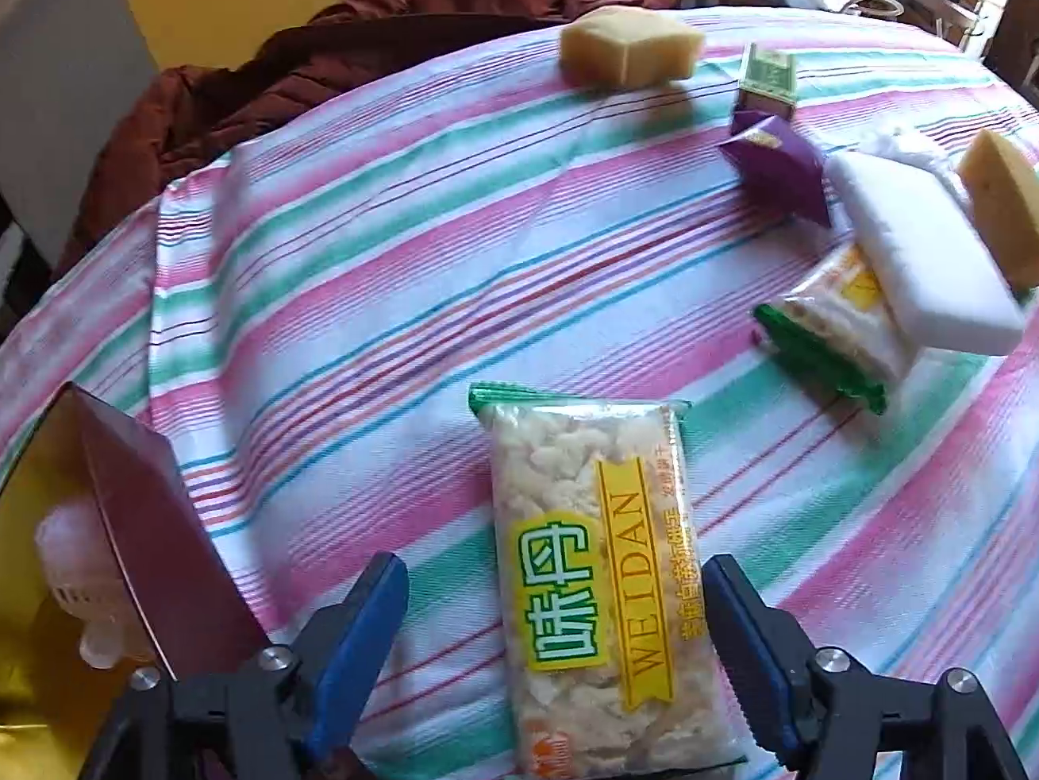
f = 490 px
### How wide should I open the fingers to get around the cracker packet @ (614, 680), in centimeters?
4.7cm

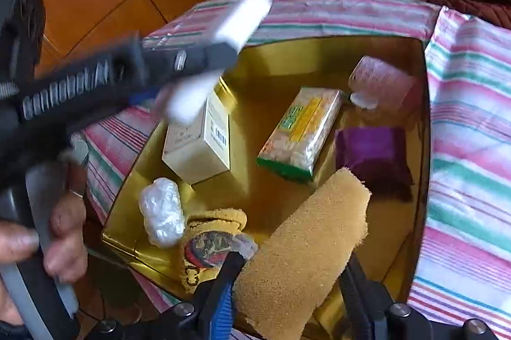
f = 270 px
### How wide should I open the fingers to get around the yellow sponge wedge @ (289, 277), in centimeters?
3.2cm

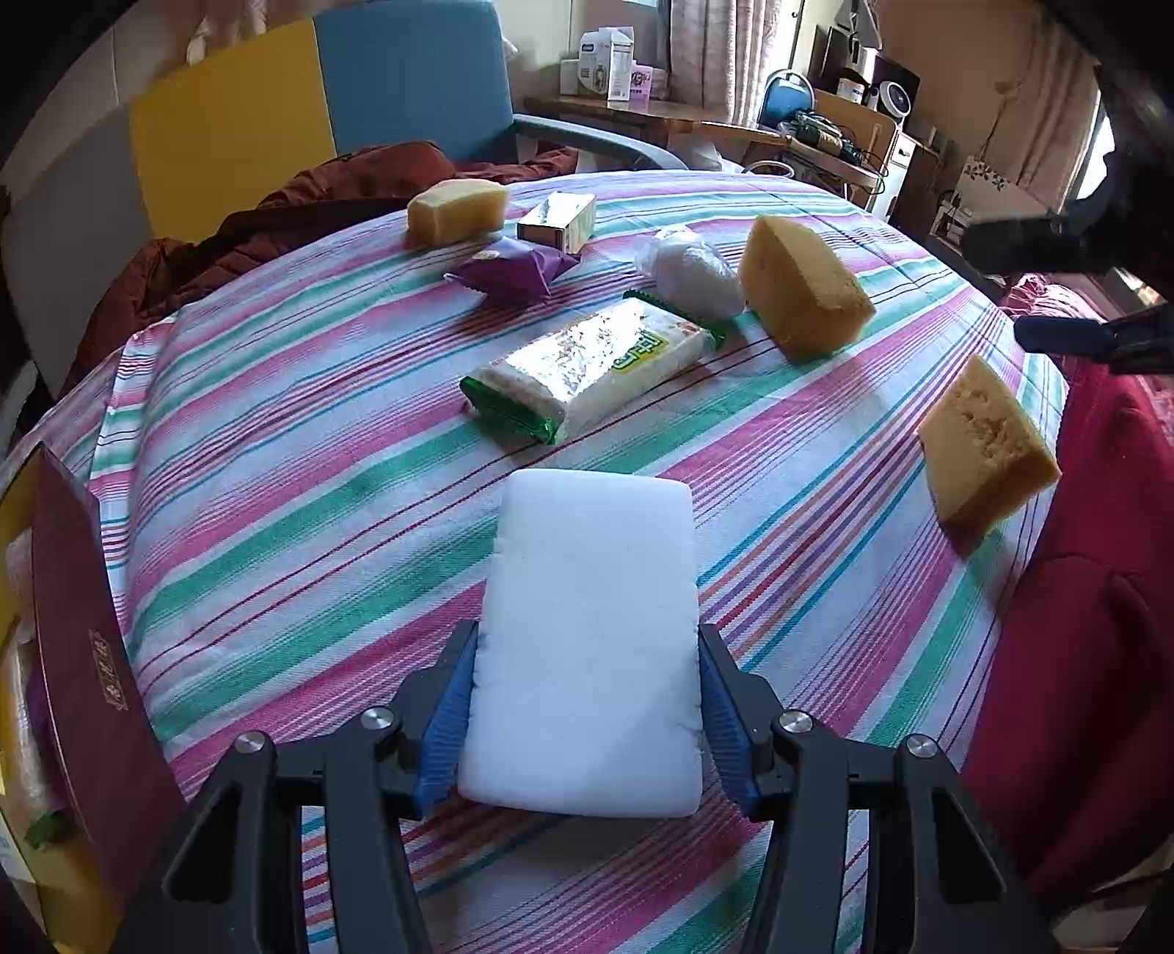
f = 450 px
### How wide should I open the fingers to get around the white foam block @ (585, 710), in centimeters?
5.6cm

